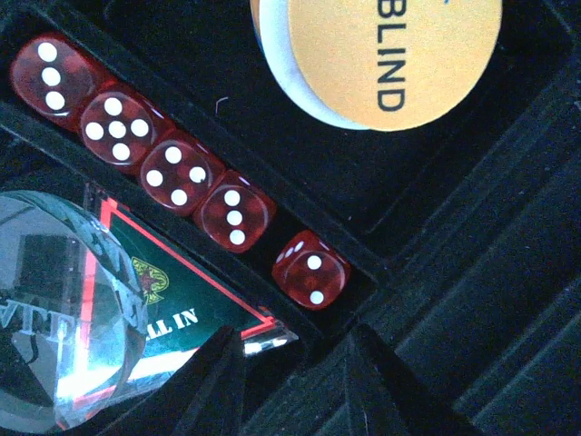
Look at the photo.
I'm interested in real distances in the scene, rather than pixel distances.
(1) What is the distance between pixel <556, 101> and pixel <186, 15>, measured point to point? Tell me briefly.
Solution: Looks like 9.7 centimetres.
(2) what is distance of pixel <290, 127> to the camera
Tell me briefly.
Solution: 9.9 centimetres from the camera.
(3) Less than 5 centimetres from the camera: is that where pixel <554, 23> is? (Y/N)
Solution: N
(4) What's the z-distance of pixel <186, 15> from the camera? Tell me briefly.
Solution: Depth: 9.0 centimetres.
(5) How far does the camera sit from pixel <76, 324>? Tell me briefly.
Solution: The camera is 8.8 centimetres from pixel <76, 324>.
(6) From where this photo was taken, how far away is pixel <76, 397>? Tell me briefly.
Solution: The camera is 9.1 centimetres from pixel <76, 397>.
